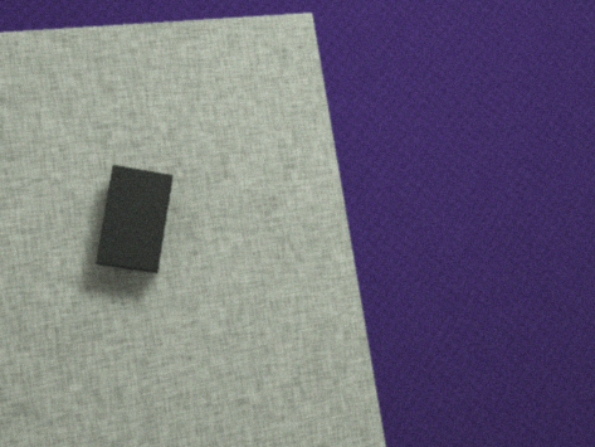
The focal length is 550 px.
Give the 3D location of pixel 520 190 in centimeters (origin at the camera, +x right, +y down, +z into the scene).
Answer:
(53.3, -7.8, 133.9)

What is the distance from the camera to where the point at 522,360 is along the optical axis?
4.224ft

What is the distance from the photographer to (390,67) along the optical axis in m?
1.297

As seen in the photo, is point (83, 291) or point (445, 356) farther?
point (445, 356)

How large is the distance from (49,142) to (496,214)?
1108 mm

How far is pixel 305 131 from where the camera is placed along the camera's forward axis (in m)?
0.485

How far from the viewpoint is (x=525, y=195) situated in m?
1.341

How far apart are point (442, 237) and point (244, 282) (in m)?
0.903

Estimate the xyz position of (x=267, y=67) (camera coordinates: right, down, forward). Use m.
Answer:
(-0.027, -0.136, 0.484)

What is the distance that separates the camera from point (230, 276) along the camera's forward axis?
0.454 metres

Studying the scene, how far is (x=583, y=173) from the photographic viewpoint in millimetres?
1387

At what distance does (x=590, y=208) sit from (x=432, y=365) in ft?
1.865

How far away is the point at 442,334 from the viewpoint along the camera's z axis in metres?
1.248

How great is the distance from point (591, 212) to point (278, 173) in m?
1.169

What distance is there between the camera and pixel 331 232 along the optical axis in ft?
1.573
